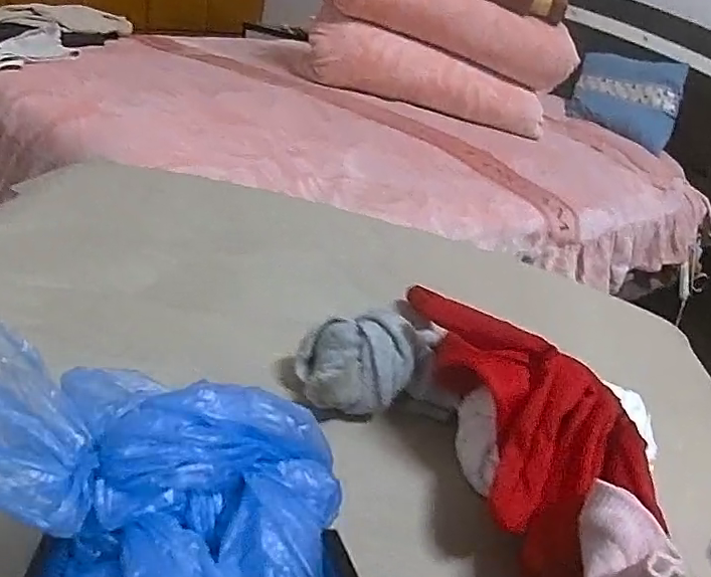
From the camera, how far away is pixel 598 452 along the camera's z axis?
0.690 ft

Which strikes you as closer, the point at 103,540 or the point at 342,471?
the point at 103,540

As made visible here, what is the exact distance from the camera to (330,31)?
1432 millimetres

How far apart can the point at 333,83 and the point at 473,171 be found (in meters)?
0.552

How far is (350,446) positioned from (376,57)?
1288 mm

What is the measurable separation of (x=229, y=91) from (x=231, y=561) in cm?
115.3

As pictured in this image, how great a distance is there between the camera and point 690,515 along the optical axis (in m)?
0.290

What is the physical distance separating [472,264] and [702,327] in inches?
64.38

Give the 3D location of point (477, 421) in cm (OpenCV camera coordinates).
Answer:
(5.3, 5.4, 25.4)

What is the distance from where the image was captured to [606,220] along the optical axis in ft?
3.862

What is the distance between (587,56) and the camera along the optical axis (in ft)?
6.928

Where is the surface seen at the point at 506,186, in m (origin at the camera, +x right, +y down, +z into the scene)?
(0.259, -0.176, 1.021)

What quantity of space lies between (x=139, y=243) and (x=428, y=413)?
0.723 ft

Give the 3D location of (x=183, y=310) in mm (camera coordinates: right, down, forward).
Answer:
(-93, 11, 329)

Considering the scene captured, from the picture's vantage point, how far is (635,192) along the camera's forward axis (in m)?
1.453

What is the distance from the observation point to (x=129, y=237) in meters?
0.394

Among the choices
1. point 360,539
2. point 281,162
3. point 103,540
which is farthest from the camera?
point 281,162

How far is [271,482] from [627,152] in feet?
6.394

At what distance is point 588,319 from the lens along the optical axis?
1.554 ft

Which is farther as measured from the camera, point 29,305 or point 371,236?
point 371,236

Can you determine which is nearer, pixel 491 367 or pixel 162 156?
pixel 491 367

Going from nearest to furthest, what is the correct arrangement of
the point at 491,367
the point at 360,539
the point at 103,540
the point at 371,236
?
1. the point at 103,540
2. the point at 360,539
3. the point at 491,367
4. the point at 371,236

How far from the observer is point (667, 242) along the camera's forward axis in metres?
1.524
